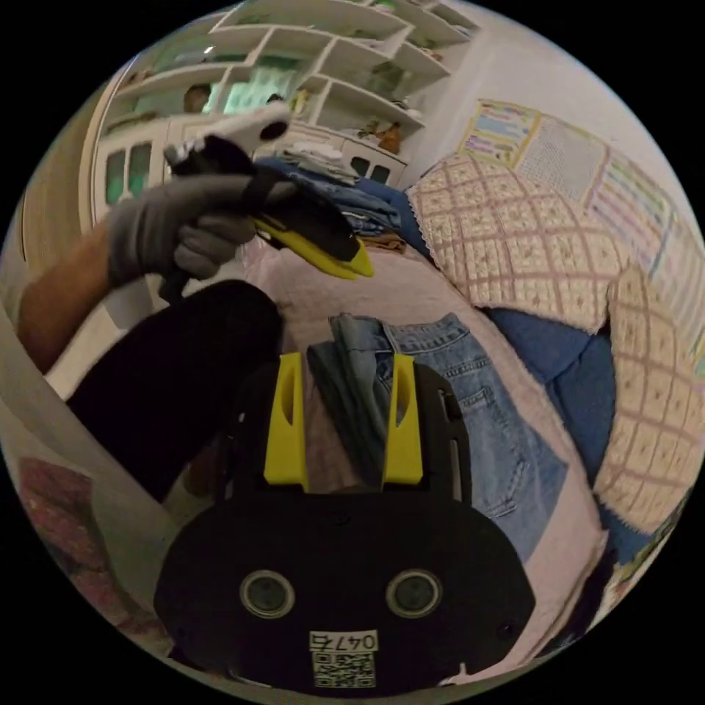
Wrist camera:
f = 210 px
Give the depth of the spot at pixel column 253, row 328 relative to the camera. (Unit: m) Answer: 0.384 m
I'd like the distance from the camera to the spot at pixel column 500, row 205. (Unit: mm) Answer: 723 mm
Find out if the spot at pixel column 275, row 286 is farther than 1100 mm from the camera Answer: no
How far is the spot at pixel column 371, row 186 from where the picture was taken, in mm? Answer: 1165 mm
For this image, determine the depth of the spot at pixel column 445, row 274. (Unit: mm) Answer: 991 mm
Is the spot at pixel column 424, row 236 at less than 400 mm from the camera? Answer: no
